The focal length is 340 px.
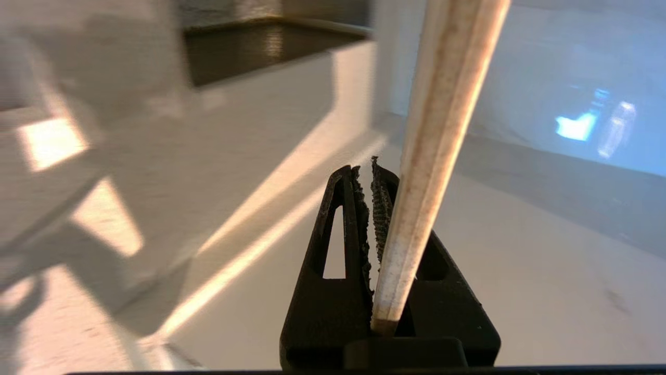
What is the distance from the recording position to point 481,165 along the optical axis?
56.4cm

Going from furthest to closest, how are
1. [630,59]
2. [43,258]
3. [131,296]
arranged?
[630,59] > [131,296] > [43,258]

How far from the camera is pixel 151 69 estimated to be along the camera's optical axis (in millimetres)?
256

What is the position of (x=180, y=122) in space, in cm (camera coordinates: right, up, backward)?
(-13.4, 5.9, -29.2)

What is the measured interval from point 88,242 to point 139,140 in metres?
0.088

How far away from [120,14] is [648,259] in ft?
1.879

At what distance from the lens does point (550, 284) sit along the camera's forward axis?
1.138 ft

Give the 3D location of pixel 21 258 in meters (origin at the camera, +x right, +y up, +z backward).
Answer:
(-0.207, -0.046, -0.220)

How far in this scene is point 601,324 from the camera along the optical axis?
0.305m

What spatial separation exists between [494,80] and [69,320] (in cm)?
68.3

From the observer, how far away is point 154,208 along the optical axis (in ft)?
0.969

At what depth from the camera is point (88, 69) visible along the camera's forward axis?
0.724 feet

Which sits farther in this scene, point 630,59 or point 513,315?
point 630,59

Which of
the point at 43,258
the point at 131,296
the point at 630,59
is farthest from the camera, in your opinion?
the point at 630,59

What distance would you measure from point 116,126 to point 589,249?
0.507 meters

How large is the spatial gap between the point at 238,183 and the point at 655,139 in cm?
65.5

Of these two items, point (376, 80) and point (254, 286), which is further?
point (376, 80)

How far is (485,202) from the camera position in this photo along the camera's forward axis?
47.1cm

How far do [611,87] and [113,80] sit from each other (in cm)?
68.8

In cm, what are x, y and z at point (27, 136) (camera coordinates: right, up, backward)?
(-18.8, 3.3, -20.4)

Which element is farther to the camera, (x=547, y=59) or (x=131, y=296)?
(x=547, y=59)

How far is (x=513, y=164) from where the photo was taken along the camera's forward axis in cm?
57.5

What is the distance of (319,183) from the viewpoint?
1.583ft
